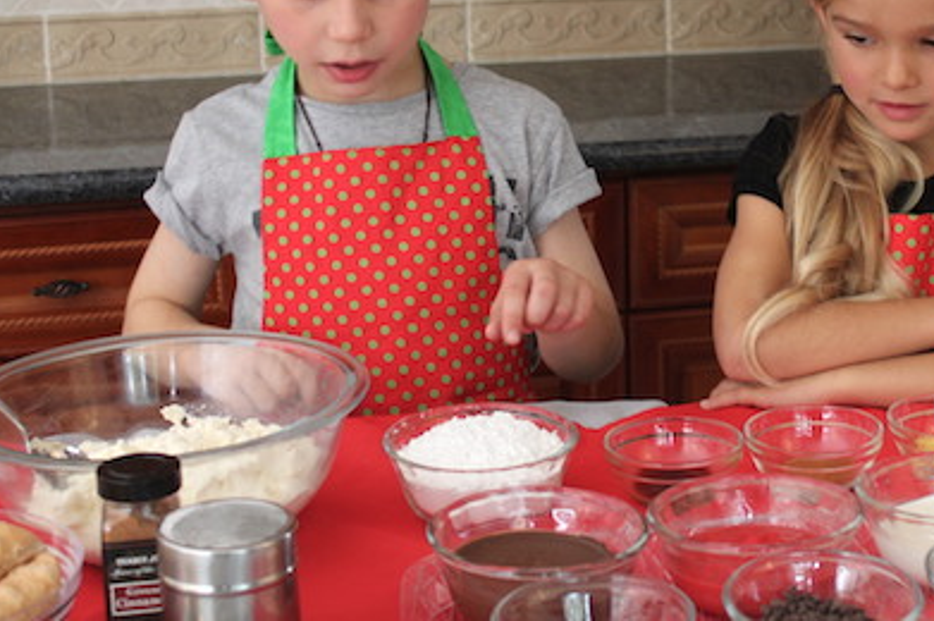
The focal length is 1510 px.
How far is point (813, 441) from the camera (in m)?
1.12
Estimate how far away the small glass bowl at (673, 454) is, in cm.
112.5
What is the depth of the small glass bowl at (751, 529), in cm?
97.9
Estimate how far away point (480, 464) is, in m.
1.02
